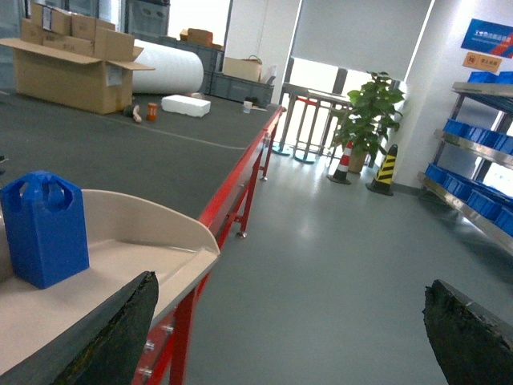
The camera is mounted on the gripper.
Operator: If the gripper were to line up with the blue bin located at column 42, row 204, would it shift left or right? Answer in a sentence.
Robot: From the hand's current position, the blue bin located at column 42, row 204 is to the left.
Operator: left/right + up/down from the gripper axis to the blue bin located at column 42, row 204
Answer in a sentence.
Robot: The gripper should go 7.5 inches to the left and 2.5 inches down.
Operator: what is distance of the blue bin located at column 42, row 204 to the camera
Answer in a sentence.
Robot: The estimated depth of the blue bin located at column 42, row 204 from the camera is 10.2 inches.
